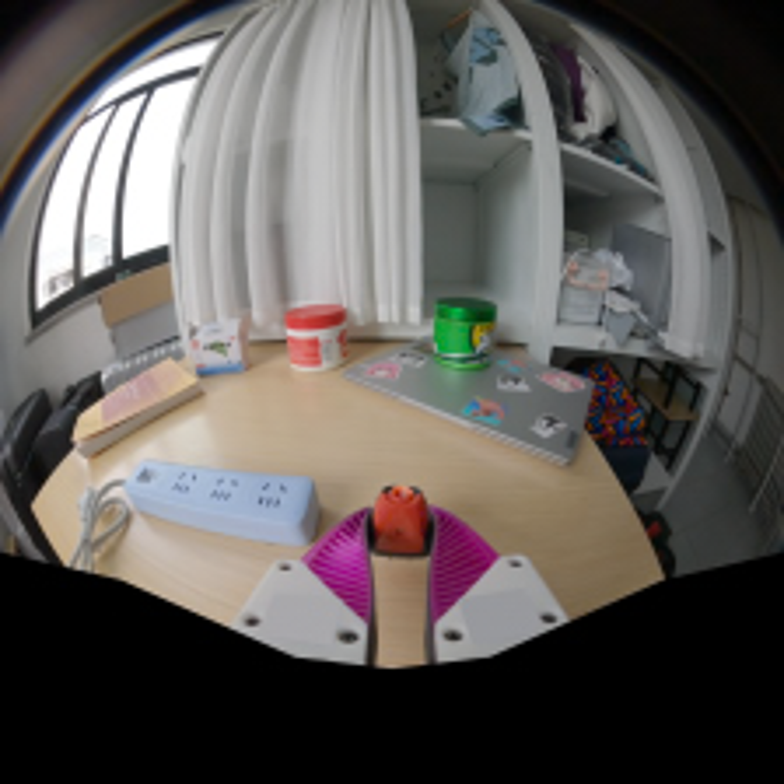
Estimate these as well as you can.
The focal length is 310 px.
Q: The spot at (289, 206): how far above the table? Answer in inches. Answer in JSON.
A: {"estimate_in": 10.8}
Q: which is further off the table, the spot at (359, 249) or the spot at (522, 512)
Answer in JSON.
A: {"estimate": "spot at (359, 249)"}
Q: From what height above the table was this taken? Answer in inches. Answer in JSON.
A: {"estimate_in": 7.4}
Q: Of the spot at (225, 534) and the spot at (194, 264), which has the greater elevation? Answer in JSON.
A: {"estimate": "spot at (194, 264)"}
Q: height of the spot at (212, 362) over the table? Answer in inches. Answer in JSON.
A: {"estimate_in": 0.9}
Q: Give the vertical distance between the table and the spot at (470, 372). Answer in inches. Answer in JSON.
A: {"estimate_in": 0.7}
